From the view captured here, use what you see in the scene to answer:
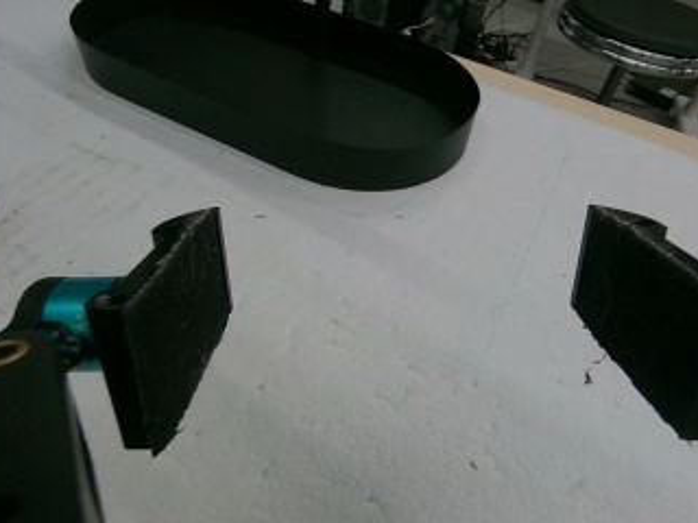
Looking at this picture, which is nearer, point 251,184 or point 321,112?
point 251,184

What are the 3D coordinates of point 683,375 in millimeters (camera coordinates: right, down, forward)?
(56, 19, 77)

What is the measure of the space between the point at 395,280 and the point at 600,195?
15.5cm

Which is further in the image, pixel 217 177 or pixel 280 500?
pixel 217 177

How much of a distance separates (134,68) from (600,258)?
0.944 ft

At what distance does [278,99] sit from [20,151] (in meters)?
0.156

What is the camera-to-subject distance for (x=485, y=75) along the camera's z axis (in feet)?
1.369

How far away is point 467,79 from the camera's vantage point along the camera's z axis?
314mm

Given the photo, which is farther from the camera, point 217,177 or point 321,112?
point 321,112

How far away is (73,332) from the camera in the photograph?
0.262 ft

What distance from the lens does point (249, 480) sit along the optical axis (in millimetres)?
163

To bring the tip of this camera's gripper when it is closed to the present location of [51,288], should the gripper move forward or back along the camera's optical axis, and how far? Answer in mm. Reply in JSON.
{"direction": "back", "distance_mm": 27}

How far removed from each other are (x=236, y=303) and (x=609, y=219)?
15.7 cm

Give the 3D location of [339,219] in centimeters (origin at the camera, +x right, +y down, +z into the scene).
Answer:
(-0.5, -2.3, 25.5)

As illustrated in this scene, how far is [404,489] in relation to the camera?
0.164 m

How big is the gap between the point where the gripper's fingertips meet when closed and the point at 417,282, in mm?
119

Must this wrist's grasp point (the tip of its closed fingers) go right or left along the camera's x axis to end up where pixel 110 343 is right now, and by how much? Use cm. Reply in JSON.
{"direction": "left", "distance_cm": 4.8}

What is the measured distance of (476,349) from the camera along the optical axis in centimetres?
20.6

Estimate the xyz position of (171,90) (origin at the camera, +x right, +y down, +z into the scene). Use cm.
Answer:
(-10.5, -10.1, 28.2)

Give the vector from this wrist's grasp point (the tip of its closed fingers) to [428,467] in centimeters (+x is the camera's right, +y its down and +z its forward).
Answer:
(1.6, 6.8, 5.8)

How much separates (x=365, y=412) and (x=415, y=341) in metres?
0.040

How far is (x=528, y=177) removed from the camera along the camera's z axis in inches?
11.63

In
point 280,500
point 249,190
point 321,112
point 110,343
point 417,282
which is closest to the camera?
point 110,343

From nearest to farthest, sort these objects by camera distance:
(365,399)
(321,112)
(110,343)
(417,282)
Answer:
1. (110,343)
2. (365,399)
3. (417,282)
4. (321,112)

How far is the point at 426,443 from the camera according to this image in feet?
0.576

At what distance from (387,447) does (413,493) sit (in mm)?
18

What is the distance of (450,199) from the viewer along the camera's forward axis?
0.900 ft
